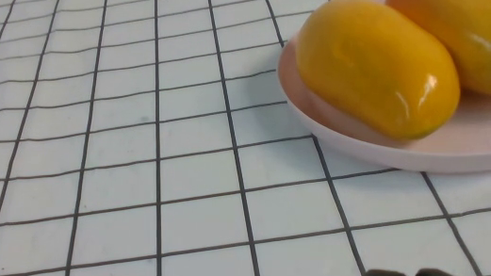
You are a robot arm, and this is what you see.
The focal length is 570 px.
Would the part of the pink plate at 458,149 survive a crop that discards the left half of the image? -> yes
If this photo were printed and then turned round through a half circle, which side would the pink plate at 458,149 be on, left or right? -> left
